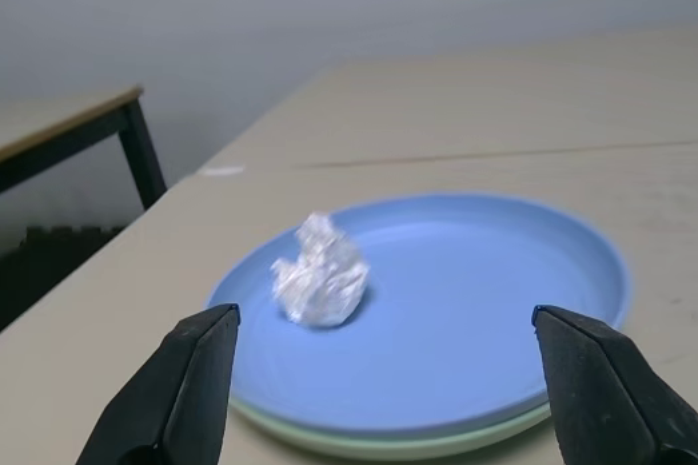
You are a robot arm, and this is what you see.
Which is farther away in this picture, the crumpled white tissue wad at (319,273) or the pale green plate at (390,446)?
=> the crumpled white tissue wad
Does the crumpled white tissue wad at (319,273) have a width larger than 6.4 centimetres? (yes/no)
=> no
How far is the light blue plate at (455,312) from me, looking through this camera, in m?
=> approximately 0.262 metres
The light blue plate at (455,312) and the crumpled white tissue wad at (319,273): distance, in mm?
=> approximately 71 millimetres
